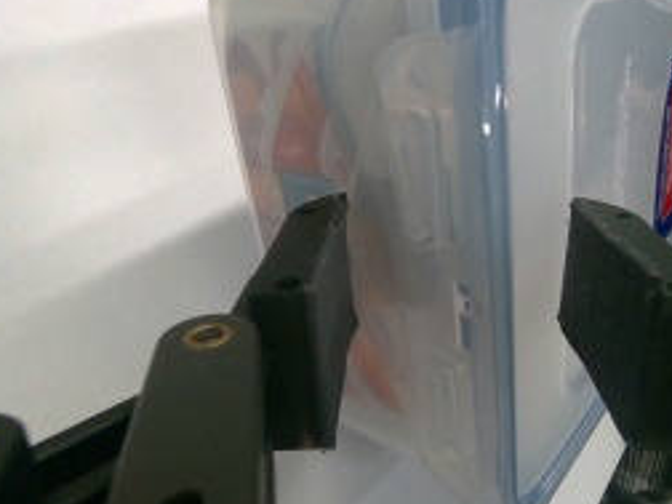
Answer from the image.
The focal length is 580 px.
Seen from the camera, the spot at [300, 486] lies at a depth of 14.9 centimetres.
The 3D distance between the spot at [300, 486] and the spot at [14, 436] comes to 9.5 centimetres.
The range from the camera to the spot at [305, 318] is 8.2 centimetres.
